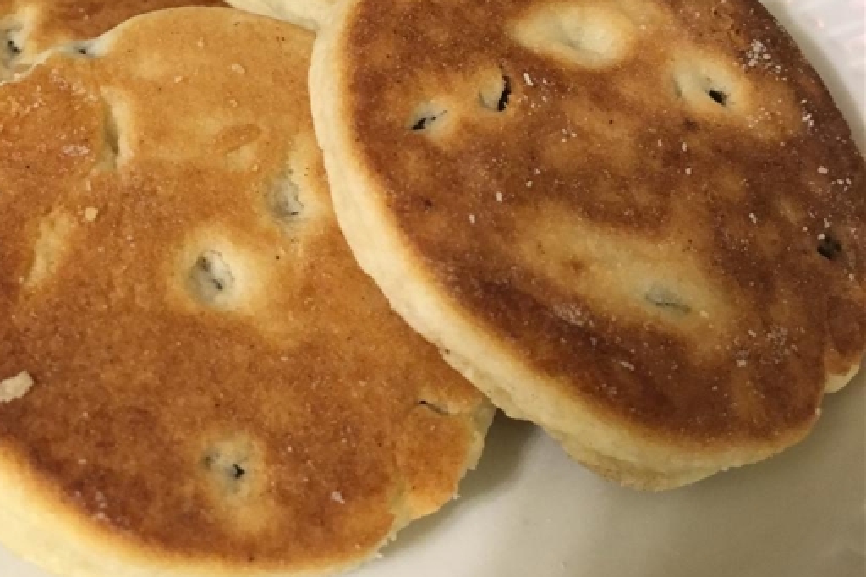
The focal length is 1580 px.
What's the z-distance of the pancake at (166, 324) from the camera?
18.1 cm
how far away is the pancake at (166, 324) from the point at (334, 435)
2.3 cm
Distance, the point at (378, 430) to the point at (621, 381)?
2.8 cm
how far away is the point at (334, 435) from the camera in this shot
17.9 cm
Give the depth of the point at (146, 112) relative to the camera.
19.4 cm
